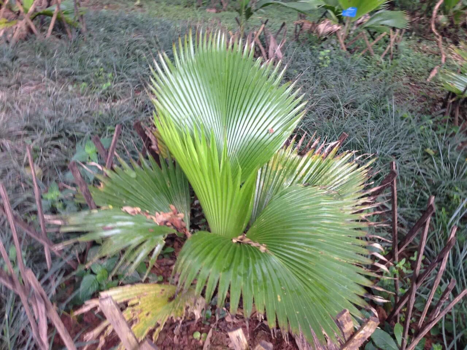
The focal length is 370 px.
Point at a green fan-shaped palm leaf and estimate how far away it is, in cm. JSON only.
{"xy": [286, 261], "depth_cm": 103.4}
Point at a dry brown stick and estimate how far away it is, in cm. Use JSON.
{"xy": [395, 230], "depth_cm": 130.9}
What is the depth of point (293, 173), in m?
1.373
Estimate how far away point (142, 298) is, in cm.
105.3
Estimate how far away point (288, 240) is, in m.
1.073
